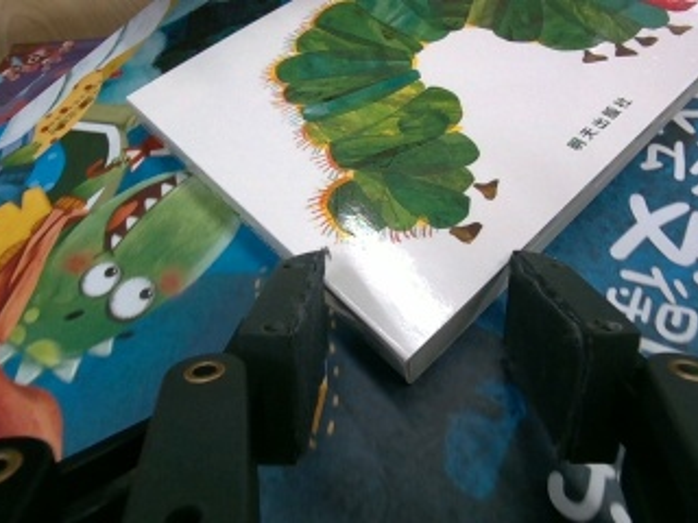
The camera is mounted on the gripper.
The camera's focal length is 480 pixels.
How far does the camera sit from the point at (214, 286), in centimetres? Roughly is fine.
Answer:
Around 13 cm.
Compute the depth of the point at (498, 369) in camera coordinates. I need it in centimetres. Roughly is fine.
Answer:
That's 10 cm.
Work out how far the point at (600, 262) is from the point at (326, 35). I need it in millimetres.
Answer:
I get 116 mm.
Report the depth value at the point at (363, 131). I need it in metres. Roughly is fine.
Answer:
0.12 m, roughly.
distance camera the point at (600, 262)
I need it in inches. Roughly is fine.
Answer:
Approximately 4 in.
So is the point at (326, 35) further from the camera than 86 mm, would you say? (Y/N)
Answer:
Y
